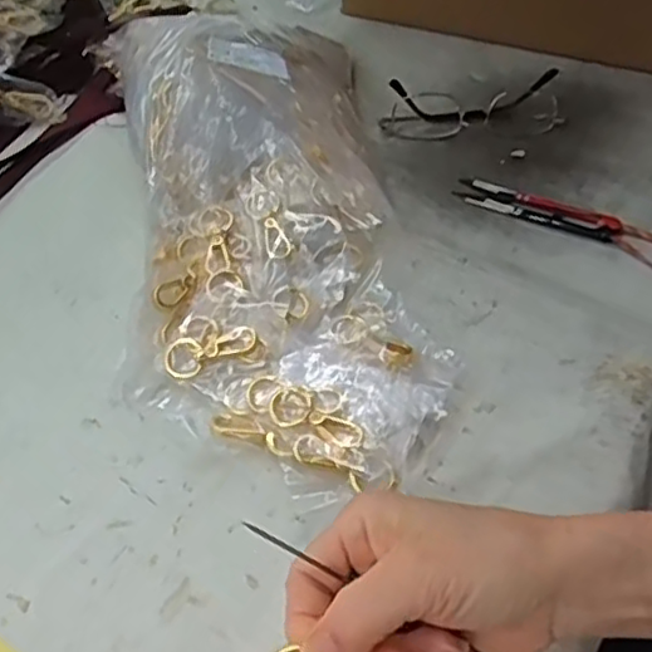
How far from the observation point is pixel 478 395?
408 millimetres

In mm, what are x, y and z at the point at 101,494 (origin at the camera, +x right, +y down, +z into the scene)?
(-111, 83, 378)

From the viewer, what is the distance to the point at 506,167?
535 mm

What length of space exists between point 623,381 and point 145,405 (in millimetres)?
252

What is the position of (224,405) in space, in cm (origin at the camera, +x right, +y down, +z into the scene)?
(-5.3, 4.1, 40.3)

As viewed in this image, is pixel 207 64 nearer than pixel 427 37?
Yes

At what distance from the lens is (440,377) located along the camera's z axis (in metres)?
0.396

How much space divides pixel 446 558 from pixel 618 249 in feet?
0.920

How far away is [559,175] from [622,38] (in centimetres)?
24.9

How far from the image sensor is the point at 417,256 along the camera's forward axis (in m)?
0.471

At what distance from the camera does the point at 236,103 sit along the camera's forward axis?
1.371ft

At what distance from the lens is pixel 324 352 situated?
40.9 cm

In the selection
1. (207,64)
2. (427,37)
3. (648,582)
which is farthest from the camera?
(427,37)

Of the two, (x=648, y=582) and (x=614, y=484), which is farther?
(x=614, y=484)

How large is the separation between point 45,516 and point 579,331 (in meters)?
0.299

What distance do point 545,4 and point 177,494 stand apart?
1.768 feet

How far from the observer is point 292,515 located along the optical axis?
0.369 meters

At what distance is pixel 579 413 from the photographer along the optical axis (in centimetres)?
40.1

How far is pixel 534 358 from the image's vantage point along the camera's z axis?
427mm

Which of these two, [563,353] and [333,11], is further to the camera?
[333,11]

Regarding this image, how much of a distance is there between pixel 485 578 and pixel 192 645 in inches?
5.50

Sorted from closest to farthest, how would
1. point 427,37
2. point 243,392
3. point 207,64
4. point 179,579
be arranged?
point 179,579 → point 243,392 → point 207,64 → point 427,37

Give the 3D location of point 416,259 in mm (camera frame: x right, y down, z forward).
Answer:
(55, -41, 469)
